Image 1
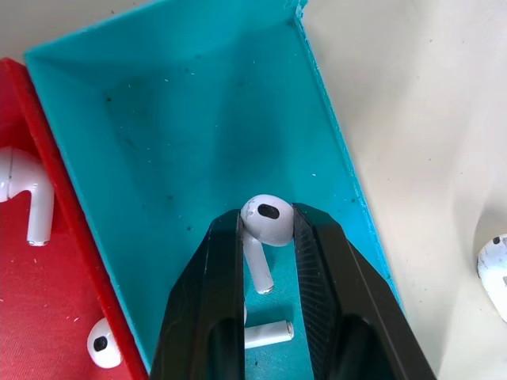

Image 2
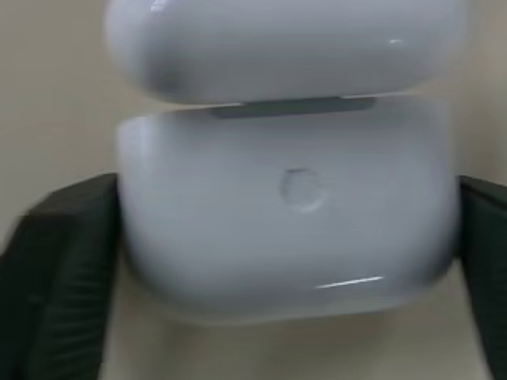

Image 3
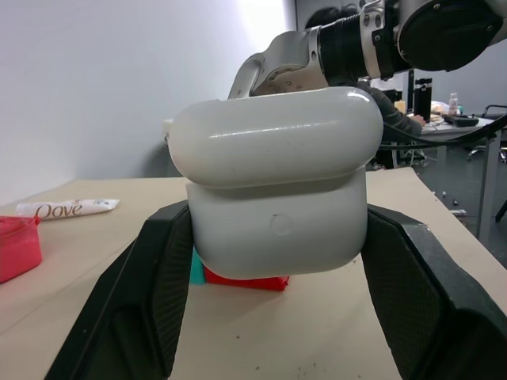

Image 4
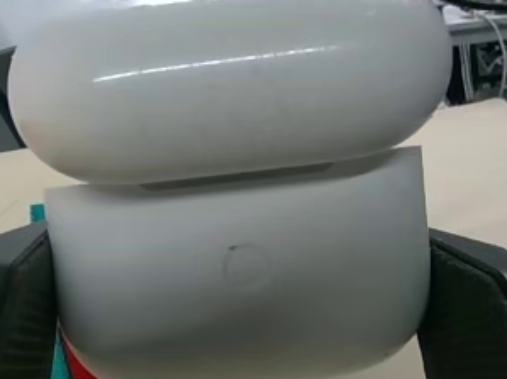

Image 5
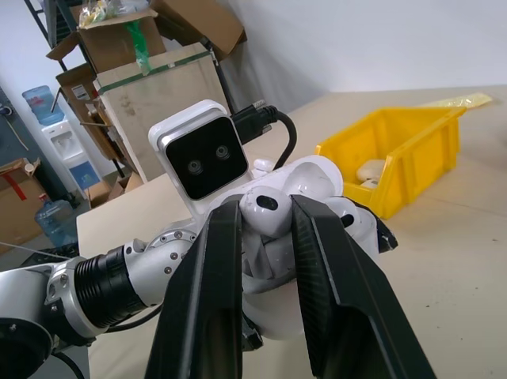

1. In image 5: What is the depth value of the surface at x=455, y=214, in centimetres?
about 32.3 cm
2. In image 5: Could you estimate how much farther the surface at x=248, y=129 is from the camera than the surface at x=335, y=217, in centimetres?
about 11.3 cm
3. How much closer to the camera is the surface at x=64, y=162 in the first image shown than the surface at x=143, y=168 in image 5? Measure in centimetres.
104.7 cm
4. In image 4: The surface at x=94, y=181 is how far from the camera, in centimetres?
about 8.3 cm
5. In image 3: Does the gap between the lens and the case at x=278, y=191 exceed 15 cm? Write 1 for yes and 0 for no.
0
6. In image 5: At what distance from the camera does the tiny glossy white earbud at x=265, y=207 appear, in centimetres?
about 9.2 cm
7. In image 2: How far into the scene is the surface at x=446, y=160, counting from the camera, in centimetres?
about 8.9 cm
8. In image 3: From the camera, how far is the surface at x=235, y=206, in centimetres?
about 8.4 cm
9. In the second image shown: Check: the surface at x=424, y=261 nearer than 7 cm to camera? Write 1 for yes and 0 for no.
0
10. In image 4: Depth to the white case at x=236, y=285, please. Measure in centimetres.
about 8.4 cm
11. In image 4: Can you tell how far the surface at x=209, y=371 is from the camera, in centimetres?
about 8.7 cm
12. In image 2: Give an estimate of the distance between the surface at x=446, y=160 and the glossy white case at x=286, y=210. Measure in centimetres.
about 2.5 cm
